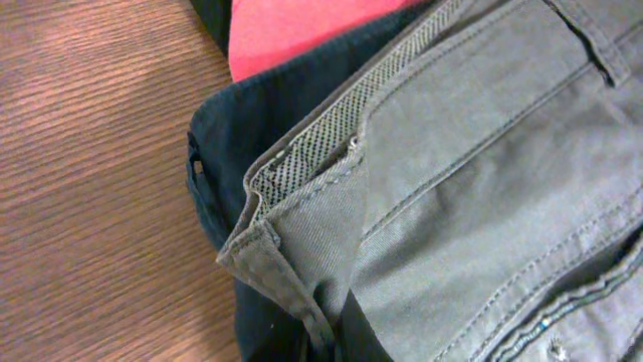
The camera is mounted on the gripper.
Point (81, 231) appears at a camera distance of 12 cm.
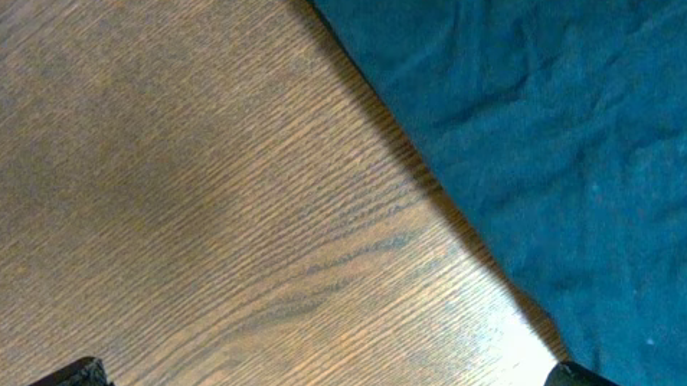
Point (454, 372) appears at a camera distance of 21 cm.
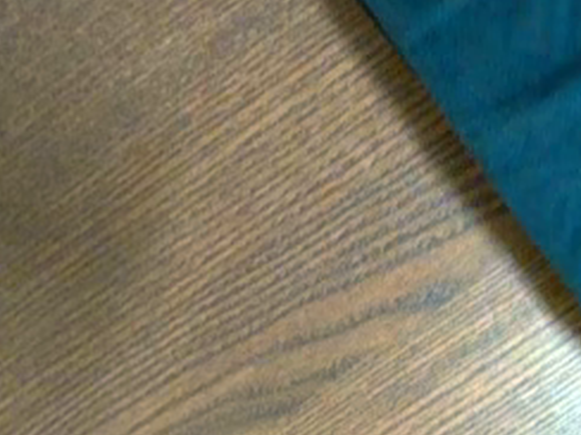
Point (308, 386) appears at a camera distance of 21 cm.
